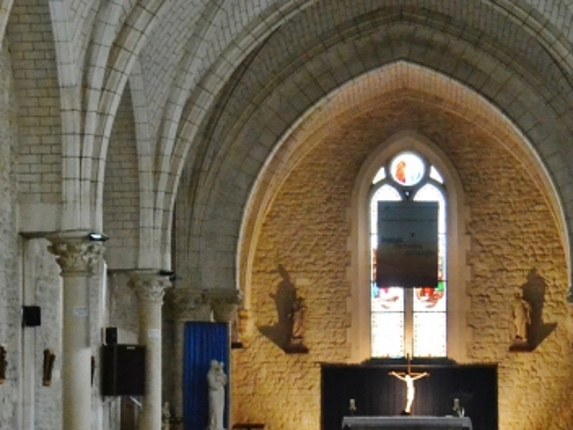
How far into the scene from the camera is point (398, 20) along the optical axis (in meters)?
32.1

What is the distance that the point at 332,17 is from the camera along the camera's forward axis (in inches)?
1259

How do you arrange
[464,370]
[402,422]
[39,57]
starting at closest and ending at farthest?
[39,57], [402,422], [464,370]

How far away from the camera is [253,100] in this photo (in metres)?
32.6

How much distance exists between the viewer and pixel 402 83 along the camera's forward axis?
36423 mm

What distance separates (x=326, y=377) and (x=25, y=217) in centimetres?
1637

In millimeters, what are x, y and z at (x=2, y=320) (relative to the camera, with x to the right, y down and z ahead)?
(-3986, 1473, 22054)

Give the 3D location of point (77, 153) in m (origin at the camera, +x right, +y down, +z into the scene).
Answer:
(-2.89, -0.84, 21.81)

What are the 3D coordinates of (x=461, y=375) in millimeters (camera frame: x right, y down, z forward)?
(4168, 3818, 37381)

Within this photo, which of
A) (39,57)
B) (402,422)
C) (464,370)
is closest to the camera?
(39,57)

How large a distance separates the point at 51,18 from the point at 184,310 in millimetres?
13312

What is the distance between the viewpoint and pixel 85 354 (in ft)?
72.9

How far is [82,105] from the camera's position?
71.7 feet

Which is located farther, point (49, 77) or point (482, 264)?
point (482, 264)

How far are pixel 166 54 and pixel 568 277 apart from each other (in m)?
12.6

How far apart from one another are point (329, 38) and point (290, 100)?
1539mm

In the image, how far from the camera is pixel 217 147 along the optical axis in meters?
32.9

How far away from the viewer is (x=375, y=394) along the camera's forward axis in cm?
3752

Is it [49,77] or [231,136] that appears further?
[231,136]

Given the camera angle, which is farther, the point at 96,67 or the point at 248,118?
the point at 248,118

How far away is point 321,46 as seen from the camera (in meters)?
32.4

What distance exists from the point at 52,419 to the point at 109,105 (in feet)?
16.8

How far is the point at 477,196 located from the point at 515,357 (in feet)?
13.2
